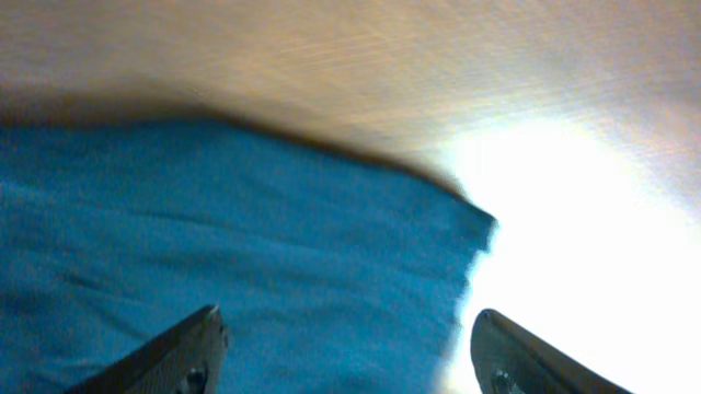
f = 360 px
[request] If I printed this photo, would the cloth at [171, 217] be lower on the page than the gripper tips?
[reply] No.
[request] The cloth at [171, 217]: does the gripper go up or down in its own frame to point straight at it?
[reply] Move the gripper down.
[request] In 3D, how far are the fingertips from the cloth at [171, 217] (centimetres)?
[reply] It's 14.6 centimetres.
